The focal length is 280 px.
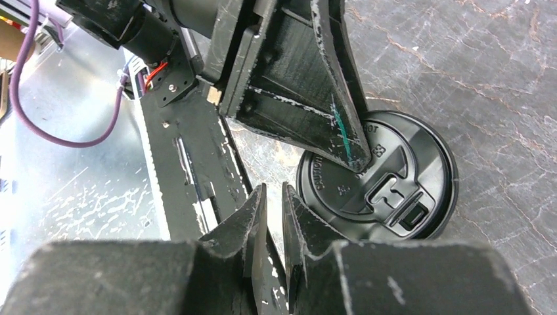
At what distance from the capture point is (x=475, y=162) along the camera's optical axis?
0.227 metres

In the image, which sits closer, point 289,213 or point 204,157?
point 289,213

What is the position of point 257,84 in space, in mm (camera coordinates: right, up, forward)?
(-10, 38, 146)

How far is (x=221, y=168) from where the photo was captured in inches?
13.28

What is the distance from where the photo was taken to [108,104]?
47.8 cm

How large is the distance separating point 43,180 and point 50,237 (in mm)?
119

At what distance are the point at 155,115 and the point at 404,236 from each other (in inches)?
14.68

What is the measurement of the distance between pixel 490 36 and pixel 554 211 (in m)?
0.152

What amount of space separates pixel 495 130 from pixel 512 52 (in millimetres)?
70

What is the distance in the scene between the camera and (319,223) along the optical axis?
9.3cm

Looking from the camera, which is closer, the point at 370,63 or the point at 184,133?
the point at 370,63

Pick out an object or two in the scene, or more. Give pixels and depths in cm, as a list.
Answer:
- round black lid (394, 165): 15.8 cm

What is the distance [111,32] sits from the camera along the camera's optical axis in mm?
339

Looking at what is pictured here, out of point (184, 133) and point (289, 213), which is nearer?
point (289, 213)

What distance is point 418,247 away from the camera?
1.31 inches

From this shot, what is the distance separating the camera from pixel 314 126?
0.524 ft

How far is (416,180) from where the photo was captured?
149 millimetres

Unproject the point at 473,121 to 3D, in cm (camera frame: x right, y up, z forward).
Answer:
(16.3, 3.1, 23.5)
